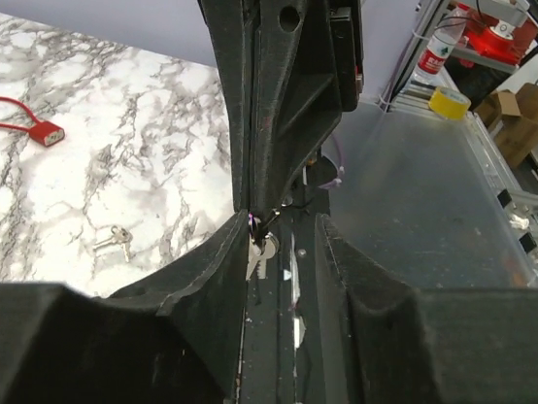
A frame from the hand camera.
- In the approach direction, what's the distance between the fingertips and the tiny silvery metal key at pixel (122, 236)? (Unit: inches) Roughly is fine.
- The tiny silvery metal key at pixel (122, 236) is 7 in ahead.
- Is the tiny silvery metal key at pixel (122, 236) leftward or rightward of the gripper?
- Hmm, left.
